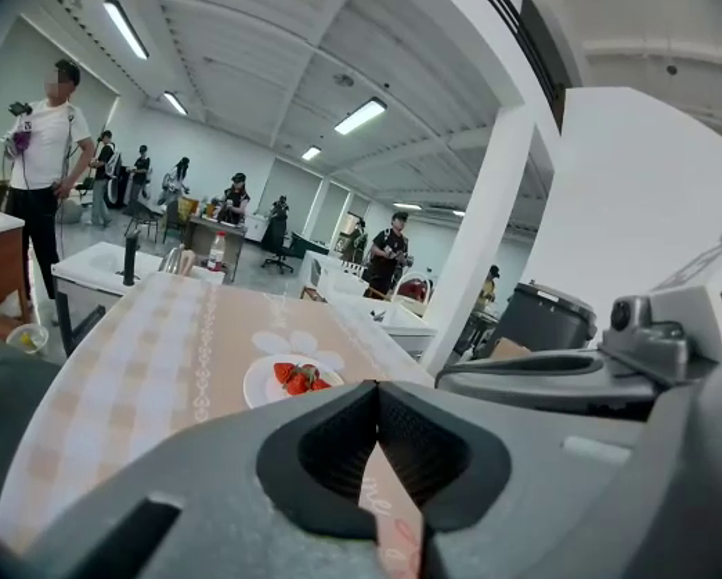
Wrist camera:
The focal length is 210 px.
* **farther of the spot at x=205, y=168 and the spot at x=356, y=111:** spot at x=205, y=168
* **the spot at x=266, y=130 z-depth (cm):** 376
* **the spot at x=547, y=344 distance from lens (cm):** 90
* **measured distance the spot at x=205, y=168 to the spot at x=547, y=344 (cm):** 636
* **estimated 3D distance, the spot at x=457, y=312 to the spot at x=414, y=225 (cm):** 415
